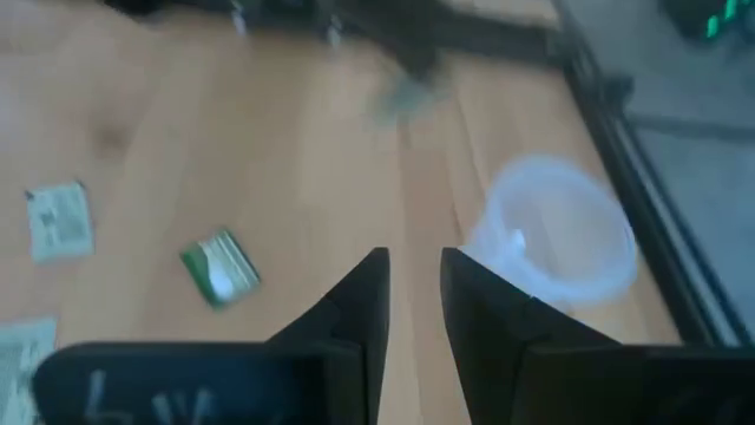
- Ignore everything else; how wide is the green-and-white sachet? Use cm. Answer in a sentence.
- My estimate is 3.9 cm.
